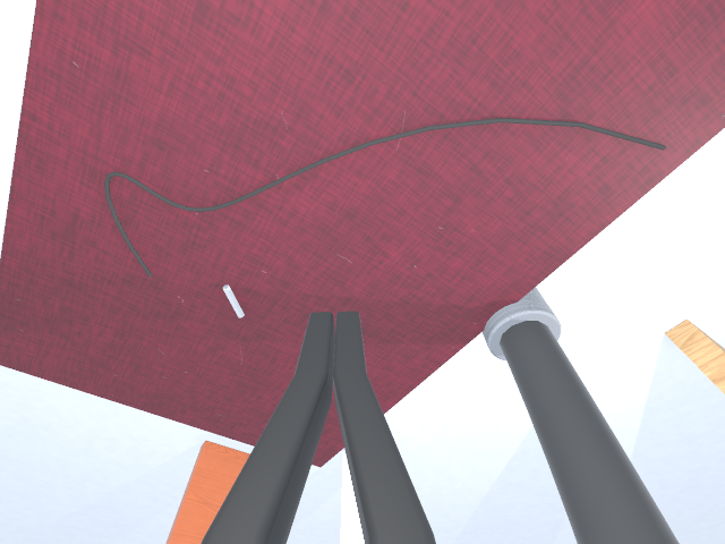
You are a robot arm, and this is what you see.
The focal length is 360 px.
What's the distance from my viewpoint to point (681, 278)?
Answer:
~128.1 cm
What's the distance from my viewpoint to point (292, 98)?
Answer:
~30.6 cm
What's the distance from my viewpoint to point (466, 291)?
Answer:
~42.9 cm
What's the distance from my viewpoint to point (505, 3)?
Answer:
~27.2 cm
What's the distance from my viewpoint to point (706, 7)?
Answer:
~27.5 cm
